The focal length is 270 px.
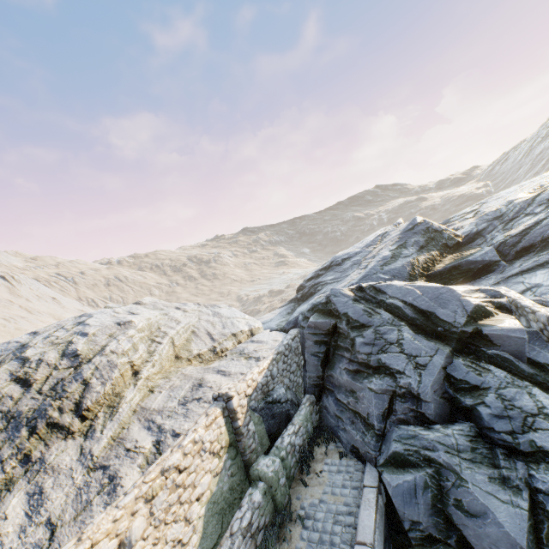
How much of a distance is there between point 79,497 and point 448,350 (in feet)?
34.4

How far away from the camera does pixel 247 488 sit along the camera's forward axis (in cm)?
763

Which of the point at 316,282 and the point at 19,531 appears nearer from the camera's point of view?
the point at 19,531

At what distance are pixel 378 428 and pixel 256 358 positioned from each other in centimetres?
588

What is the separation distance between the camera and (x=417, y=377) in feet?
24.2

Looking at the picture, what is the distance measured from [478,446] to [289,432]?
504 centimetres

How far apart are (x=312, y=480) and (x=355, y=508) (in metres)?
1.50

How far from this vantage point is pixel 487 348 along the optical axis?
7.81 metres

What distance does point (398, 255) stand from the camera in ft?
45.7

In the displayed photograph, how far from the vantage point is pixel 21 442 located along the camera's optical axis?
8539mm

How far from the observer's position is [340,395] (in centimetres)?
952

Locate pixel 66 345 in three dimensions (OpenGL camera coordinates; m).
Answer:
(-9.50, -3.23, -12.53)

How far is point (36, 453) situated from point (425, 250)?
17.8m

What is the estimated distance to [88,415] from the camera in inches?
377

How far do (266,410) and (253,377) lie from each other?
3.90ft

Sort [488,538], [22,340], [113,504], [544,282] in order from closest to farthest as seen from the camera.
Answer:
[113,504]
[488,538]
[544,282]
[22,340]

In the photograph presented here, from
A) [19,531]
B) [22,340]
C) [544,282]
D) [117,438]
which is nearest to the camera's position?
[19,531]

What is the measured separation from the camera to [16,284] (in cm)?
5872

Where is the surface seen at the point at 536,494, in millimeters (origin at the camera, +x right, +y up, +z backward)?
(5411, -4543, -5668)

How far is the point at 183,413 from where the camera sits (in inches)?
358

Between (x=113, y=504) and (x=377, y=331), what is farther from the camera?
(x=377, y=331)

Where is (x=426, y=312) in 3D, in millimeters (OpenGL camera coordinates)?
(4940, -1239, -8906)
